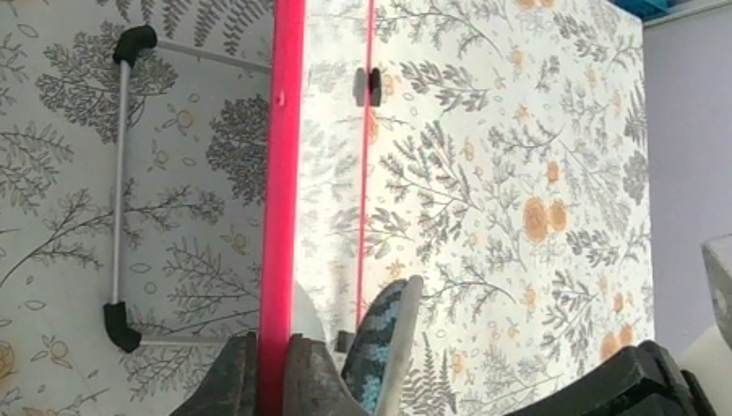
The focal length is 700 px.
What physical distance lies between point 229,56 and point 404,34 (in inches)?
6.33

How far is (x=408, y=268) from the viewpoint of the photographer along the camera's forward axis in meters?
0.489

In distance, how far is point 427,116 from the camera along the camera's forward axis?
52.0 cm

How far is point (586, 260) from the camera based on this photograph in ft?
2.248

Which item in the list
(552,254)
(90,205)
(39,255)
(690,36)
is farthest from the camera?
(690,36)

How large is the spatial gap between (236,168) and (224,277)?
2.41 inches

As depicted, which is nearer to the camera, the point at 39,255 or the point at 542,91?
the point at 39,255

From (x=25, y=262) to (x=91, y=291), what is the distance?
34 mm

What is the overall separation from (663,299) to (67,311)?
0.730 meters

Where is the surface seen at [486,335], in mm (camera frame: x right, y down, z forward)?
(92, 100, 551)

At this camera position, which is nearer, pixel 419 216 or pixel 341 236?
pixel 341 236

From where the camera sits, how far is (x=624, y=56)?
0.783 m

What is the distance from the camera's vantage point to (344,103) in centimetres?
45.8

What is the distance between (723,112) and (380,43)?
50.3 cm

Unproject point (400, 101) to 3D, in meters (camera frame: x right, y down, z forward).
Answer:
(0.022, -0.073, 0.499)

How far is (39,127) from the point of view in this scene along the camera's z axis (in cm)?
30.6

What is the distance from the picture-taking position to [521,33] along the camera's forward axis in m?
0.632

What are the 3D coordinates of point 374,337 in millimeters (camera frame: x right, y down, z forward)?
(3, 49, 263)

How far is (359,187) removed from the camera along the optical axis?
1.509 ft

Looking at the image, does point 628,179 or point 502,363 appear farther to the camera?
point 628,179

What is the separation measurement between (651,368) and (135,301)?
228 millimetres

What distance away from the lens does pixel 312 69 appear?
439mm

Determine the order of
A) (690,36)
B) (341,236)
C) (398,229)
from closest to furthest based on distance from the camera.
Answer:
(341,236), (398,229), (690,36)
